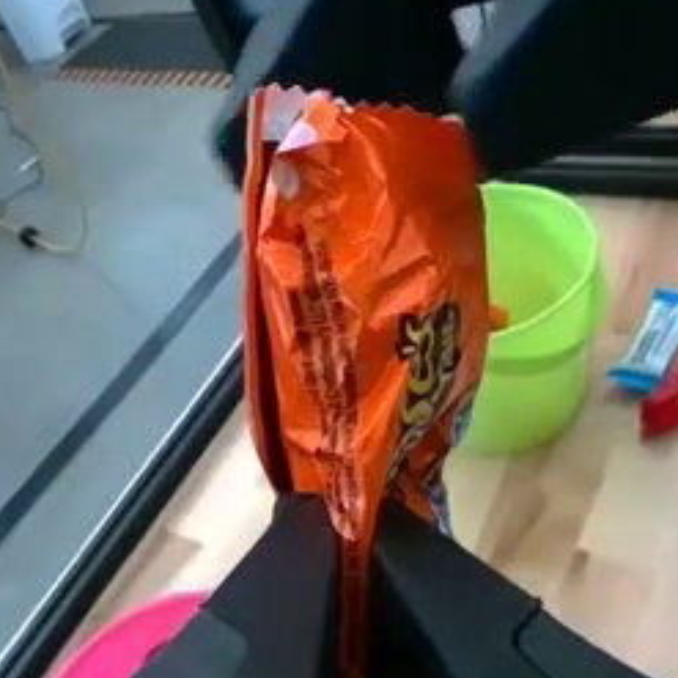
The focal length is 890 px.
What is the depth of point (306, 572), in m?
0.083
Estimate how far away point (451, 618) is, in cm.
7.3
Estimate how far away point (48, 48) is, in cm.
402.4
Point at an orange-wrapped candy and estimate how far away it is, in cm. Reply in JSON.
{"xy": [360, 177], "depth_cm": 9.4}
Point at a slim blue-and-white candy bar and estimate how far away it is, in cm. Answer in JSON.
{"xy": [673, 314], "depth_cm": 58.5}
